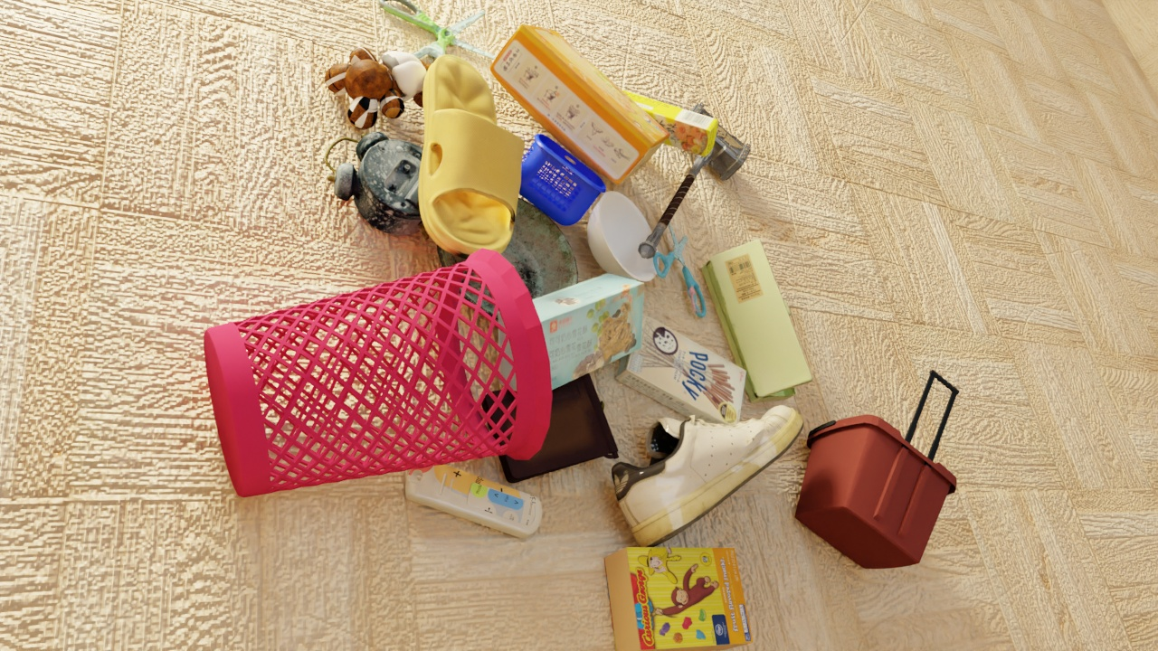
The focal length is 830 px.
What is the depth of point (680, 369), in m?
0.906
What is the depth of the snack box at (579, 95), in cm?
96.8
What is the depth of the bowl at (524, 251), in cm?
85.5
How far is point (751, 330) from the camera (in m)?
0.960
